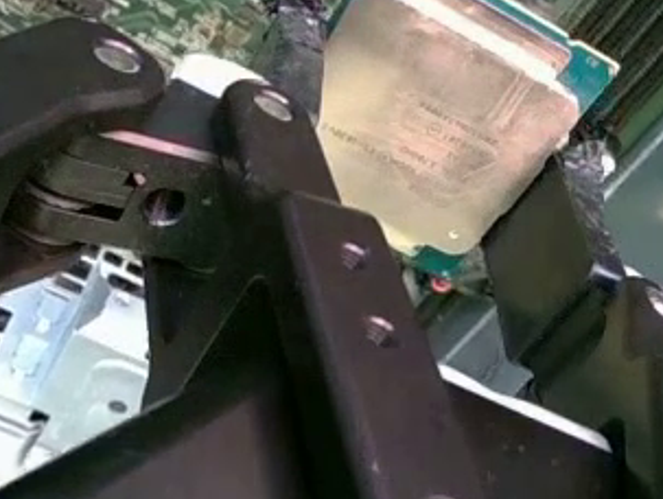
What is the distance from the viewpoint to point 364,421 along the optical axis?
0.069m

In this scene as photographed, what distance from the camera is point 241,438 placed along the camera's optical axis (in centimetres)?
7.1

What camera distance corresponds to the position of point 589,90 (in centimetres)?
14.3

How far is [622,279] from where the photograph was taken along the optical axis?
0.413 ft

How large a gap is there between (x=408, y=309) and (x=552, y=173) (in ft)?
0.236

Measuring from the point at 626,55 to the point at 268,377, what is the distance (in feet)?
0.792

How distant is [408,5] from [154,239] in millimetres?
55

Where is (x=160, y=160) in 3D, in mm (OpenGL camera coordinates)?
(-20, 10, -100)

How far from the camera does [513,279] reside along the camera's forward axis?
146mm

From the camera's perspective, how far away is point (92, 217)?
0.101m

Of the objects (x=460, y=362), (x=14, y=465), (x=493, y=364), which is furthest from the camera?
(x=460, y=362)

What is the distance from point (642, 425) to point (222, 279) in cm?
4.8

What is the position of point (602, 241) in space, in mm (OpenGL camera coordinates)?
(42, 1, -134)

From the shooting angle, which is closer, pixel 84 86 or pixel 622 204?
pixel 84 86

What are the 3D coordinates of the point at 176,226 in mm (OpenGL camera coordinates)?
(-19, 3, -106)

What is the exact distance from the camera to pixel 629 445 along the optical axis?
0.303 feet

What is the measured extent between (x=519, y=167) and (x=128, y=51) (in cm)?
7.1

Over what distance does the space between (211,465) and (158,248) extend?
0.044 meters

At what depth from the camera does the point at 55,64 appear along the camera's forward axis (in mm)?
96

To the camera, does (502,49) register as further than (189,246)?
Yes

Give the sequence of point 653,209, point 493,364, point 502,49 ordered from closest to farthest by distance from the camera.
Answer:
point 502,49 < point 653,209 < point 493,364

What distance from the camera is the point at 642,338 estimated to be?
11.1cm

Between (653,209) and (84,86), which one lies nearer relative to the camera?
(84,86)
